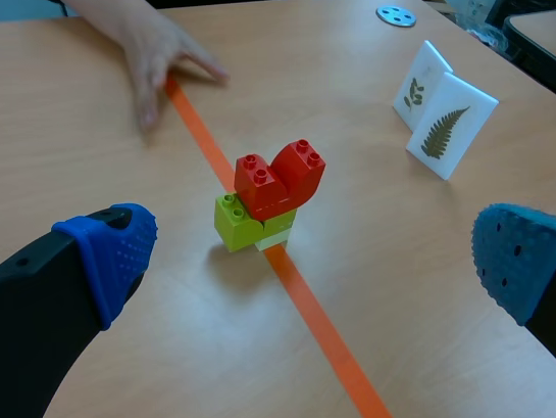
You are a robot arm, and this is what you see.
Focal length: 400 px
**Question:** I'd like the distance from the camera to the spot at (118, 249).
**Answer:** about 95 millimeters

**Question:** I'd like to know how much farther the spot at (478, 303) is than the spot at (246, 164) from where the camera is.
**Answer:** about 79 millimeters

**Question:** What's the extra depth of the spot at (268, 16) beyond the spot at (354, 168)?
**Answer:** about 184 millimeters

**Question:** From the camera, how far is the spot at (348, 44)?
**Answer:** about 629 millimeters

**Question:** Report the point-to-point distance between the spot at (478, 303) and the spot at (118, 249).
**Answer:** about 363 millimeters

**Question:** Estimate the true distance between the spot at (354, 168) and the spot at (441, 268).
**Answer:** about 143 millimeters

